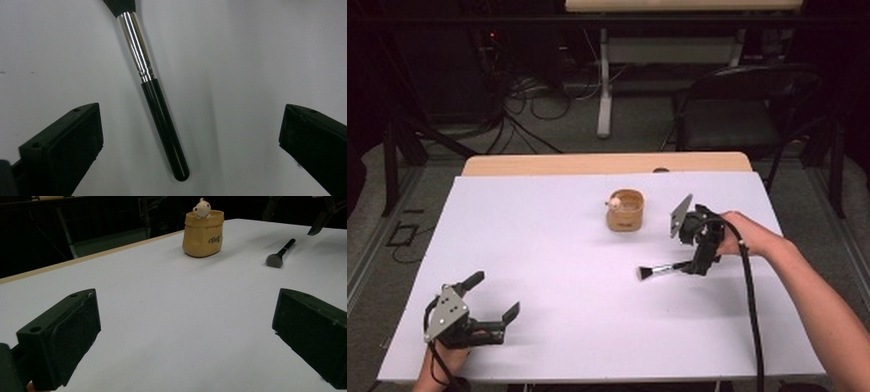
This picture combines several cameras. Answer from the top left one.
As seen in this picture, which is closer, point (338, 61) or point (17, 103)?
point (17, 103)

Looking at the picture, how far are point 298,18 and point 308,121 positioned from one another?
10.7 centimetres

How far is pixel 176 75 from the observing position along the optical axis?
0.434 ft

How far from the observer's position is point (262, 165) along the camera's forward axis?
142 millimetres

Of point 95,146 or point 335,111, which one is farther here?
point 335,111

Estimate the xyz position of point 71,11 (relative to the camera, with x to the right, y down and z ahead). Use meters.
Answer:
(-0.069, -0.059, 0.123)

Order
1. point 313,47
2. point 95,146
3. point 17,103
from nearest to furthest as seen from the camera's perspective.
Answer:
1. point 95,146
2. point 17,103
3. point 313,47

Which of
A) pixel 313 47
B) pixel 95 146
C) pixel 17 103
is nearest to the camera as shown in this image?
pixel 95 146

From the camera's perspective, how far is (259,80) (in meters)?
0.14

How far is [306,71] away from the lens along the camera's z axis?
144 mm

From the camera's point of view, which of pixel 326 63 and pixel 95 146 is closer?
pixel 95 146

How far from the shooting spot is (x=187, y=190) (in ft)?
0.44

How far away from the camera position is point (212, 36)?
0.442ft

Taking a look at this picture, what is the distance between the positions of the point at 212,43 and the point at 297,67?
7.1 centimetres

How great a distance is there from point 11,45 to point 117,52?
2.65 inches

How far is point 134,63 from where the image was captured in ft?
0.39

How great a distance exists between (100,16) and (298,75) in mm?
155

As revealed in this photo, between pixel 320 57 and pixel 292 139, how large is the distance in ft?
0.33

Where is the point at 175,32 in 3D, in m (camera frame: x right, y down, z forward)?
(0.002, -0.047, 0.132)

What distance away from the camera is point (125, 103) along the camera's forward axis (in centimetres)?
12.9

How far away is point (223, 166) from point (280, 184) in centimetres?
5.3

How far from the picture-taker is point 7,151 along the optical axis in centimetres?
12.0

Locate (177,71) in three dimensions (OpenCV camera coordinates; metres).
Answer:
(0.003, -0.019, 0.132)
